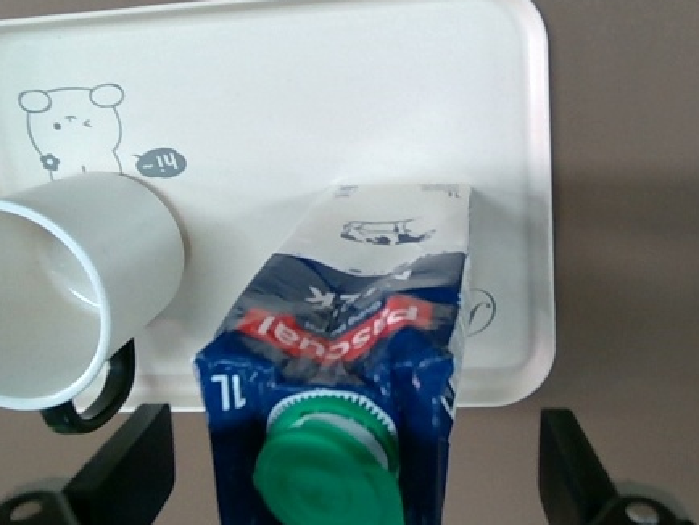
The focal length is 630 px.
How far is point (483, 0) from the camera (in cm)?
29.7
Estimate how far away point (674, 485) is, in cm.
34.6
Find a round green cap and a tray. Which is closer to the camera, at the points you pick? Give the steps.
Round green cap: pixel (329, 456), depth ≈ 12.9 cm
Tray: pixel (244, 105), depth ≈ 32.1 cm
Depths: 12.9 < 32.1
Closer to the camera: round green cap
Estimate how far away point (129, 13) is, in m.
0.315
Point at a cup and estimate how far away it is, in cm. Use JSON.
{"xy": [29, 290], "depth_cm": 32.3}
